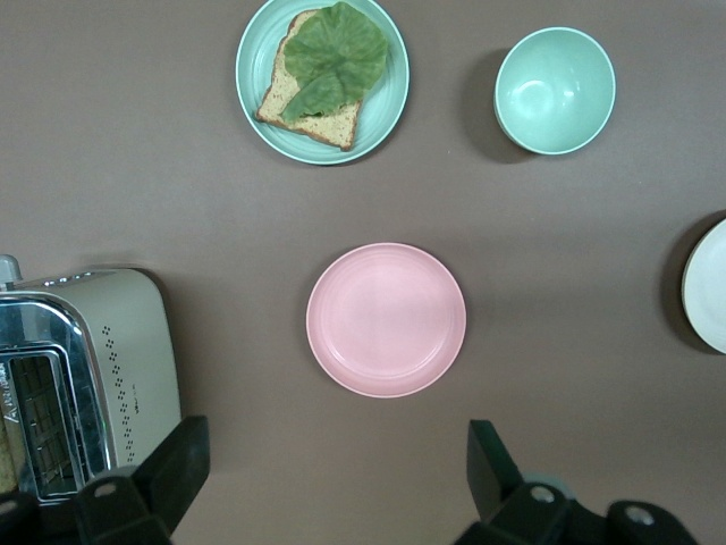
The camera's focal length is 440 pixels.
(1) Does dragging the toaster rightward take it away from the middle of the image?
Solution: no
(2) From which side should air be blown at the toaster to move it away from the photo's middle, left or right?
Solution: right
